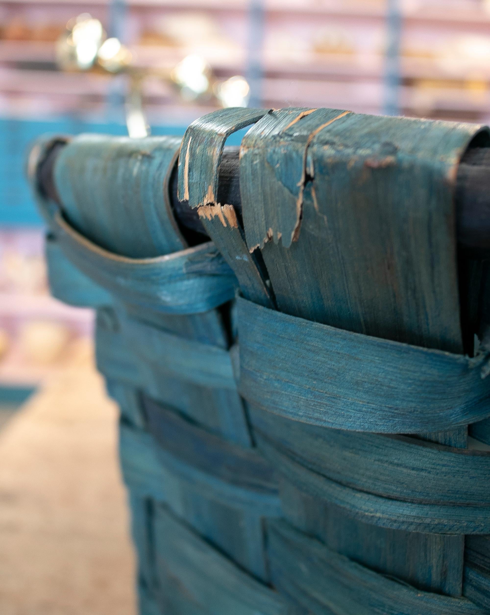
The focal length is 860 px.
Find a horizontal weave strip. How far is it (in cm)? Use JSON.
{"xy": [153, 274], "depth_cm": 27.0}
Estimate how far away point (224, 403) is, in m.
0.288
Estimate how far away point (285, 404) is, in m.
0.242
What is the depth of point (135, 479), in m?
0.376
